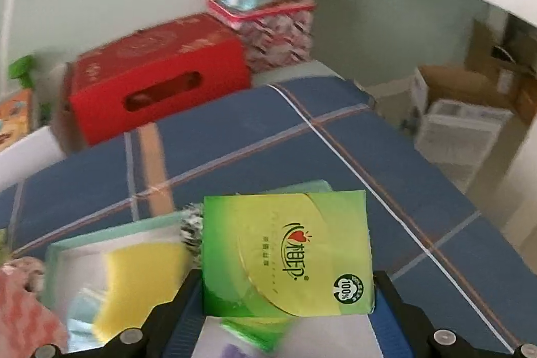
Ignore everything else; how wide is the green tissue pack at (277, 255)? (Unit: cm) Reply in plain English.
About 6.1 cm, judging by the image.
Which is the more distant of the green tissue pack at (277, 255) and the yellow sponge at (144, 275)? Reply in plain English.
The yellow sponge is further.
